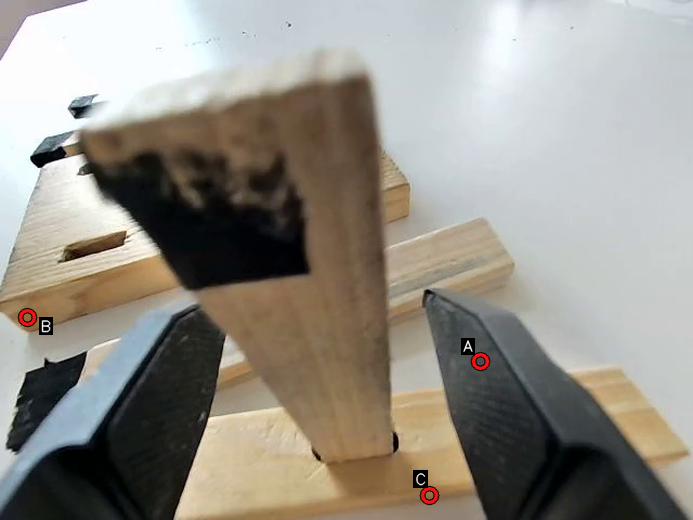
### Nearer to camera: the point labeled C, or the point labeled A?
the point labeled A

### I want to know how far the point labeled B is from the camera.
174 mm

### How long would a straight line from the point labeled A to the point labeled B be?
222 mm

